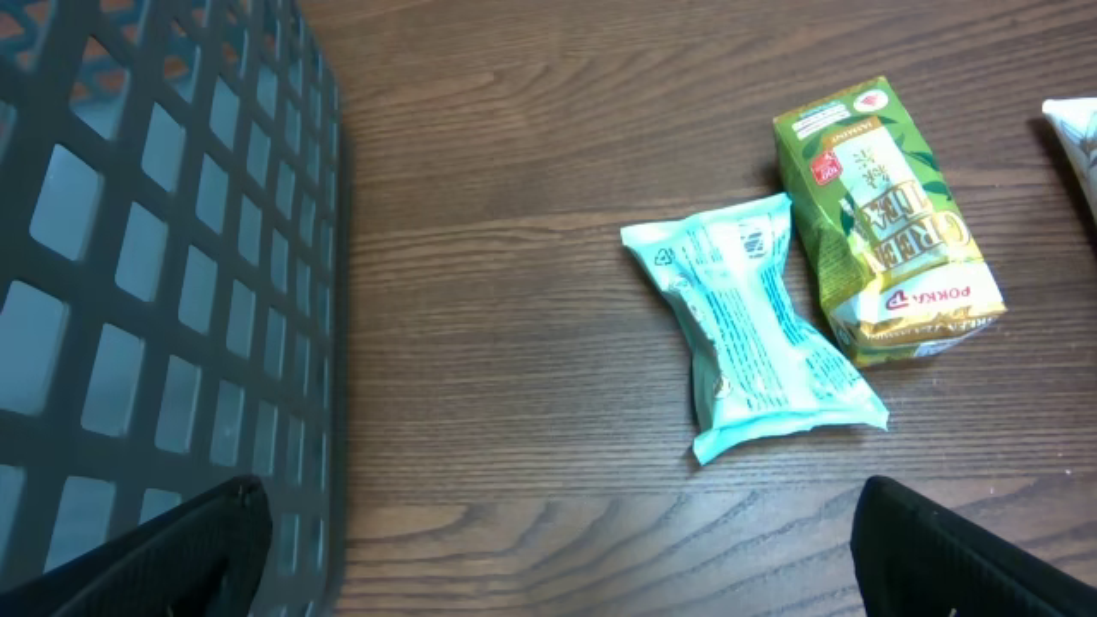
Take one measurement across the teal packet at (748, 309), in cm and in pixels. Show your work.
True size ≈ 11.5 cm
Edges: (715, 210), (790, 432)
Size in pixels = sqrt((790 - 715)^2 + (432 - 210)^2) = 234 px
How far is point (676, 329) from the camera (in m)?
0.29
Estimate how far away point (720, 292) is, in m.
0.26
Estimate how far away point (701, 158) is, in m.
0.33
